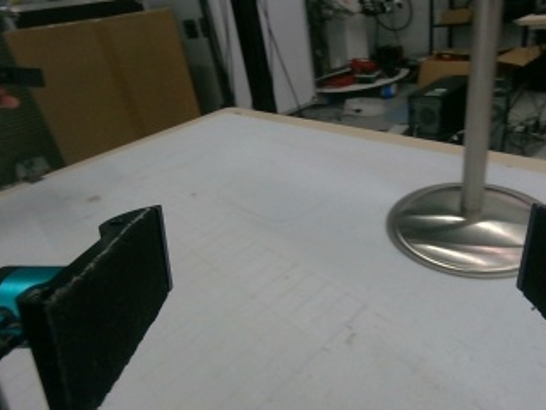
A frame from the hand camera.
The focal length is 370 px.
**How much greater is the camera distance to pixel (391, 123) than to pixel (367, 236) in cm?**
210

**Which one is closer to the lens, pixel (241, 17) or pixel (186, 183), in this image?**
pixel (186, 183)

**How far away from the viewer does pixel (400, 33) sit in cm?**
327

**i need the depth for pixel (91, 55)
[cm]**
179

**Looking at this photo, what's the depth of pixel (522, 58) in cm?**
216

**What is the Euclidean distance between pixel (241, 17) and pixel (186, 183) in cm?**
121

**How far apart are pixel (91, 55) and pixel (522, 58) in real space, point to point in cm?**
243

